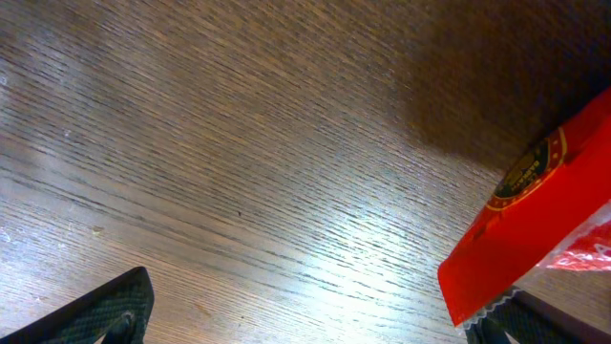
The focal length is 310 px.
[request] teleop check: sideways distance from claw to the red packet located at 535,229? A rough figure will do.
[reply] 0.06 m to the right
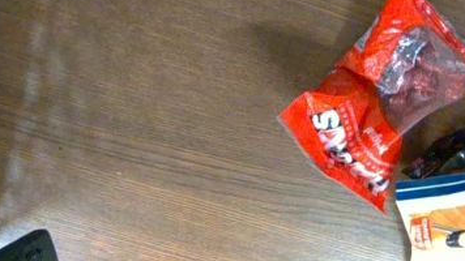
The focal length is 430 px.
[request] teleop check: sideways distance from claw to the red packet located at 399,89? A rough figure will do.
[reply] 0.10 m to the right
